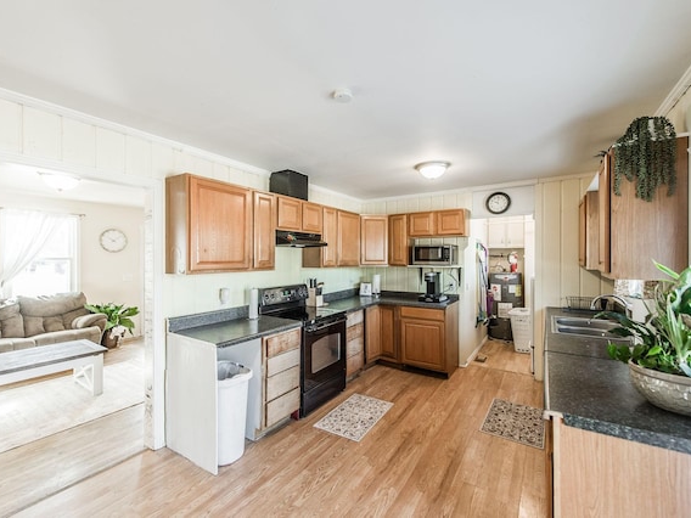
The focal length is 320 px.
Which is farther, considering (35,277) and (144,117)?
(35,277)

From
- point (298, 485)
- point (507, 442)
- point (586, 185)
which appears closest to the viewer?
point (298, 485)

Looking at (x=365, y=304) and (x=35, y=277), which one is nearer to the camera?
(x=365, y=304)

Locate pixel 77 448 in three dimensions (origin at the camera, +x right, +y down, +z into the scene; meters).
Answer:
(-2.15, 1.51, 2.49)

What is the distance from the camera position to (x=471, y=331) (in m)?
4.83

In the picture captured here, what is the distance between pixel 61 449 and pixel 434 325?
377cm

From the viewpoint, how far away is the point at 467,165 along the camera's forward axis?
10.9 ft

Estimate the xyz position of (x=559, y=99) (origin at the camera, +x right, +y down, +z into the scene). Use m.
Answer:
(1.27, -0.95, 1.93)

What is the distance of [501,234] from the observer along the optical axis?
5.88m

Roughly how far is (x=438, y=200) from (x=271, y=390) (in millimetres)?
3422

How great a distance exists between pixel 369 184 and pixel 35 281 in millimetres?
5450

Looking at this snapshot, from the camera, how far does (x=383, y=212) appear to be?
513 centimetres

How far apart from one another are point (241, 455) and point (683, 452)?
8.13 ft

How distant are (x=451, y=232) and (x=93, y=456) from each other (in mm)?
4240

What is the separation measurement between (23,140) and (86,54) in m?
0.86

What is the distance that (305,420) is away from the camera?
9.69 ft

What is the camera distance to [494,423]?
2.93 m

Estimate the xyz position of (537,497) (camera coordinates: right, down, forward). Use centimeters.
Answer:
(121, 151, 205)

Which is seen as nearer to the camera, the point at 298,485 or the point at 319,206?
the point at 298,485

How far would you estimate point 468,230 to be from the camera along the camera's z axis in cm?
437

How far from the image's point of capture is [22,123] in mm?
1846

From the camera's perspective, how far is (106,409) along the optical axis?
10.3 ft

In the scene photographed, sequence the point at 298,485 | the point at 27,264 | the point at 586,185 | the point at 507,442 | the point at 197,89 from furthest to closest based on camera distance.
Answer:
the point at 27,264 → the point at 586,185 → the point at 507,442 → the point at 298,485 → the point at 197,89
